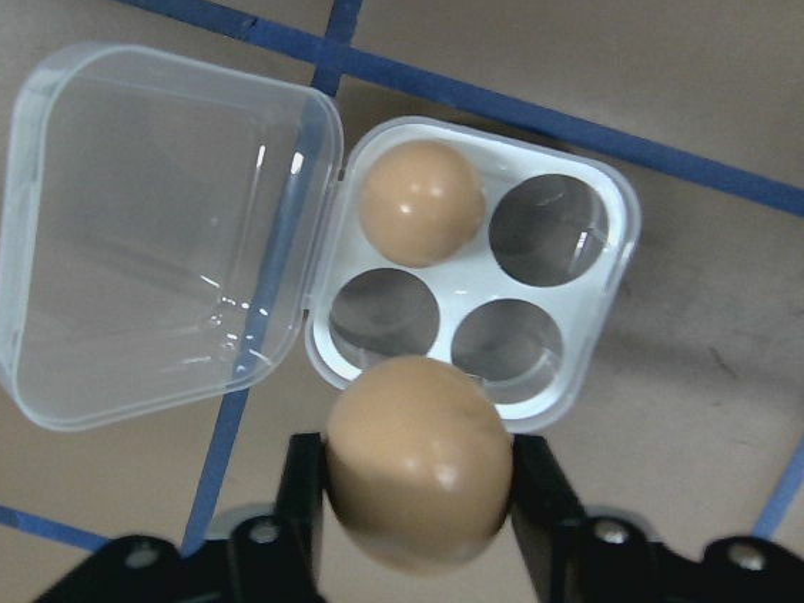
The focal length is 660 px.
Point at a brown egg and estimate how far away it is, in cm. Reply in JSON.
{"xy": [421, 464], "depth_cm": 13.6}
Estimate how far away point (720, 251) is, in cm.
26.1
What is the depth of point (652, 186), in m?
0.256
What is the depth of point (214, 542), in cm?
10.8
